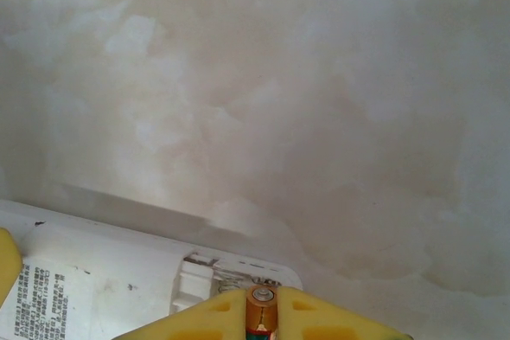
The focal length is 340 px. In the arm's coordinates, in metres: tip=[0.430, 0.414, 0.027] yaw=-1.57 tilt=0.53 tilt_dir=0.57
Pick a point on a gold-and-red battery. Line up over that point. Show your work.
Gold-and-red battery: pixel (262, 318)
Spot straight below the gripper: (261, 306)
Gap right in the picture ~ 0.003 m
Gap up in the picture ~ 0.000 m
Picture right, in the arm's axes = (cos(yaw), sin(yaw)) = (cos(-1.57), sin(-1.57)) = (0.001, -1.000)
Picture up, in the arm's axes = (-sin(yaw), cos(yaw)) = (1.000, 0.001)
Move = gap right * picture right + gap up * picture up = 0.003 * (0.001, -1.000) + 0.000 * (1.000, 0.001) = (0.000, -0.003) m
New position = tip + move = (0.430, 0.414) + (0.000, -0.003) = (0.430, 0.411) m
Length of the move = sqrt(0.000**2 + (-0.003)**2) = 0.003 m
Lined up before the move (within 0.02 m)? 0.003 < 0.02, so yes
